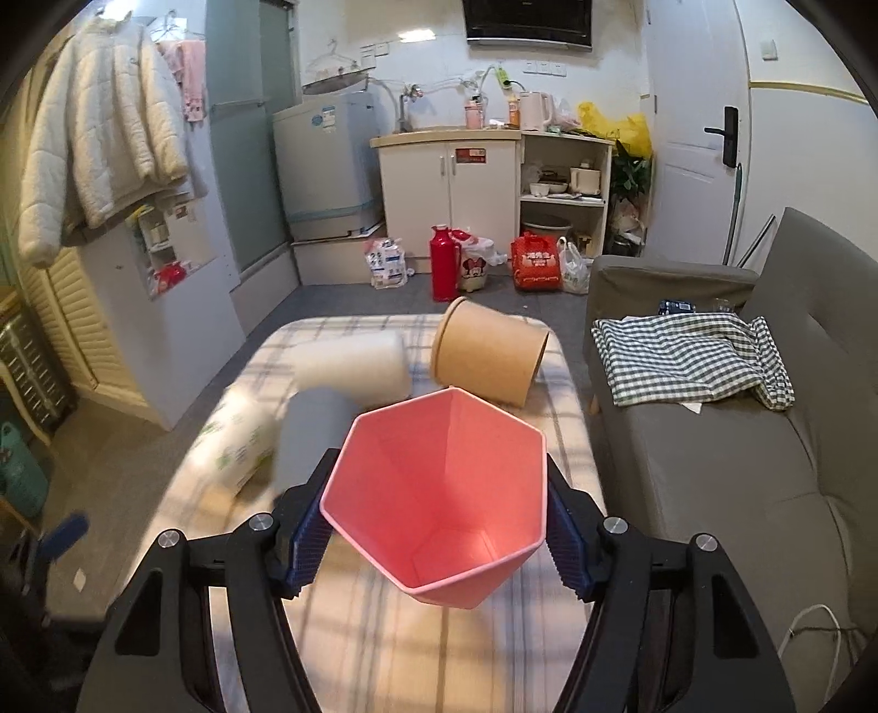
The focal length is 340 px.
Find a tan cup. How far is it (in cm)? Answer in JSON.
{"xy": [486, 352], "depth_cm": 28.1}
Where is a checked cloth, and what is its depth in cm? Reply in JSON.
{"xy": [712, 355], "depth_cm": 57.8}
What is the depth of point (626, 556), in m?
0.058
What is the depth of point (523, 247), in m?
1.550
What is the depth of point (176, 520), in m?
0.214
